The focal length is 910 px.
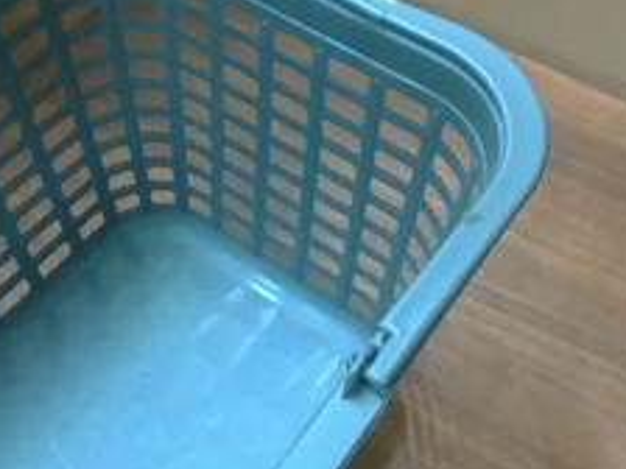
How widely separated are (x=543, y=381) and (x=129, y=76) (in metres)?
0.343

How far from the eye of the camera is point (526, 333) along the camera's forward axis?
0.649 metres

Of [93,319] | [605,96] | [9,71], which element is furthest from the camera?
[605,96]

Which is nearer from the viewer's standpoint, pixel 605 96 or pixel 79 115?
pixel 79 115

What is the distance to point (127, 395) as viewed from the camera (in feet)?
1.925

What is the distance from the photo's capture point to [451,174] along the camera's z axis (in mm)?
450

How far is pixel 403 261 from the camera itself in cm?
53.3

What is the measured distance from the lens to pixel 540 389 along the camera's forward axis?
62.5 cm

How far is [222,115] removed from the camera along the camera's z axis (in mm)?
560

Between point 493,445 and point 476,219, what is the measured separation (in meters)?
0.292

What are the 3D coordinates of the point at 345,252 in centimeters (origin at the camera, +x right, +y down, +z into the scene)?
(2.1, 1.0, 57.6)

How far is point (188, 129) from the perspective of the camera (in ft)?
1.941

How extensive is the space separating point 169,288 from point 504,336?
0.775ft

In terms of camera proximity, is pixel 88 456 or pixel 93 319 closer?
pixel 88 456

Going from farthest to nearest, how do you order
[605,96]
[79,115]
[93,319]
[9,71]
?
[605,96] → [93,319] → [79,115] → [9,71]

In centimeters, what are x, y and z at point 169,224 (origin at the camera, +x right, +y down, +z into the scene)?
(-10.1, -0.8, 65.4)

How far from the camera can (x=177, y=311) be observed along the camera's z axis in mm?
620

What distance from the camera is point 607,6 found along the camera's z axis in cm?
73.7

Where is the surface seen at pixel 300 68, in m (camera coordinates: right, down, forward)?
(-0.006, -0.090, 0.485)

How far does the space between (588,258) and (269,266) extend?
24.6 cm

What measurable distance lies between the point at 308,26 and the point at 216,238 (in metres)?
0.227

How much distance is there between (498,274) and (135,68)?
11.96 inches

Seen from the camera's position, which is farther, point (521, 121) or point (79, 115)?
point (79, 115)
